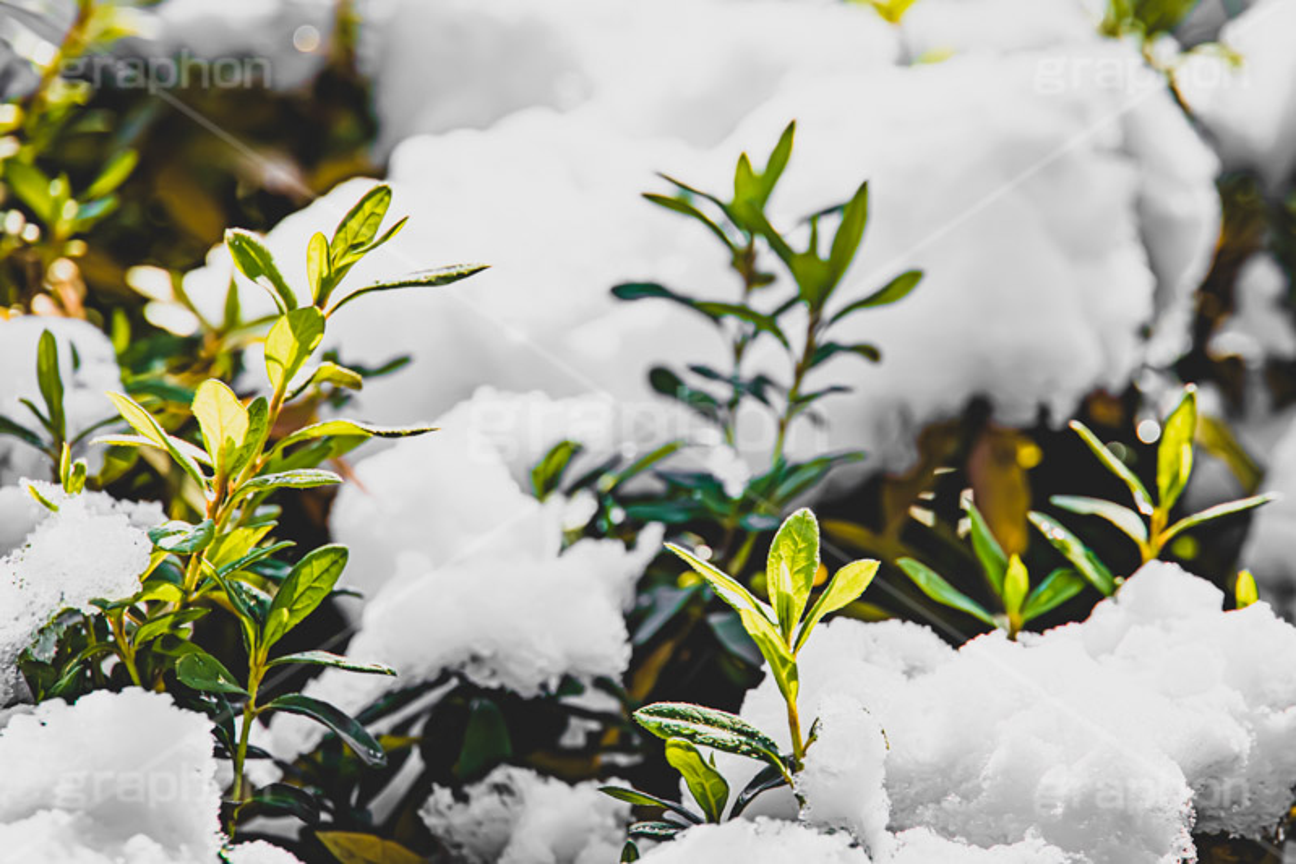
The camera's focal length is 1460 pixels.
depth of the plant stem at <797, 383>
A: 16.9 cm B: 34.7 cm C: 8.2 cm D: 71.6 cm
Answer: B
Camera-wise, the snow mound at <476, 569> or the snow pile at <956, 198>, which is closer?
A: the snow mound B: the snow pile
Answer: A
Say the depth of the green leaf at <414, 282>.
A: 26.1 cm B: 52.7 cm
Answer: A
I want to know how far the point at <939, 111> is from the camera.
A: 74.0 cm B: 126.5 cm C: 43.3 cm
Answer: C
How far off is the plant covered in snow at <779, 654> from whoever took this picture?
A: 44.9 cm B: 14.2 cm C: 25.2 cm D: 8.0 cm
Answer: C
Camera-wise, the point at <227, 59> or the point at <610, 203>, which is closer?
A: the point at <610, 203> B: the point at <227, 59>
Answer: A
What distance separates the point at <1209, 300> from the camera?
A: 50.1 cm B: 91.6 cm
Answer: A
